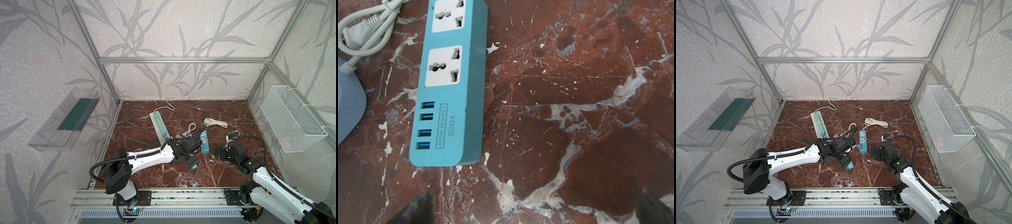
How far in the gripper's pointing direction does the blue power strip at (x=451, y=77) lie beyond the fingertips in centimeters? No need to be exact. Just the number.
=> 10
how much do we shift the wrist sideways to center the fingers on the blue power strip at (x=451, y=77)
Use centimeters. No need to be exact. Just the number. Positive means left.
=> 7
